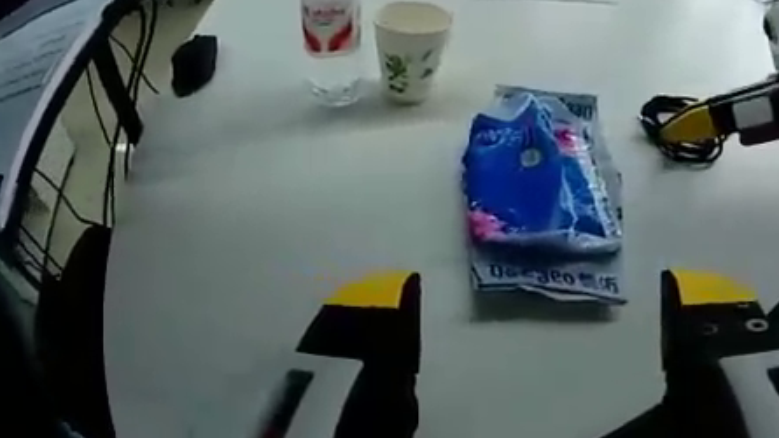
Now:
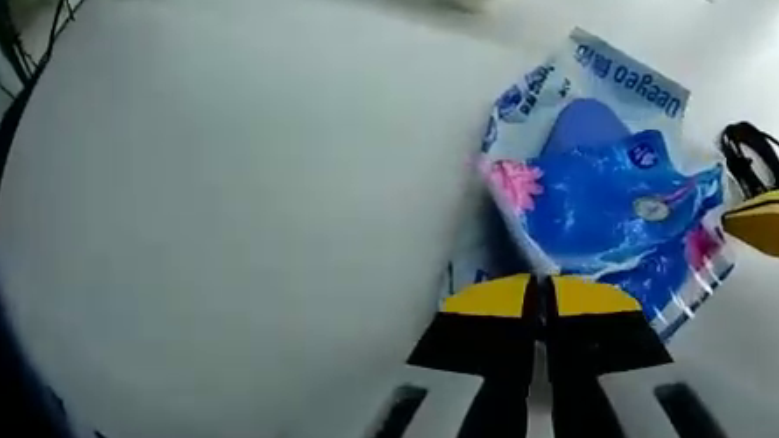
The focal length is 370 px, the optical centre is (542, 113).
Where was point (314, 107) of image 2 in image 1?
[345, 210]
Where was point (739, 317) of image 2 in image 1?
[702, 241]
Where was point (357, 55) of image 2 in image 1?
[357, 165]
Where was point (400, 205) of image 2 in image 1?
[427, 248]
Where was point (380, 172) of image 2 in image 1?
[406, 233]
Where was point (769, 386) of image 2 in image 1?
[755, 283]
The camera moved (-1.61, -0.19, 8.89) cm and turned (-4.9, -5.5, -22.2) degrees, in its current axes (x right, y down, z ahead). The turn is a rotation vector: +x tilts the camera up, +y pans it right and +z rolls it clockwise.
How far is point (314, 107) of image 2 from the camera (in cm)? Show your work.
Same point in image 1: (345, 210)
Lens distortion: too large to triangulate
Depth by eye ≈ 16.3 cm
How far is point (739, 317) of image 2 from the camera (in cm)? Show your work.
Same point in image 1: (702, 241)
Lens distortion: too large to triangulate
Depth by eye ≈ 19.9 cm
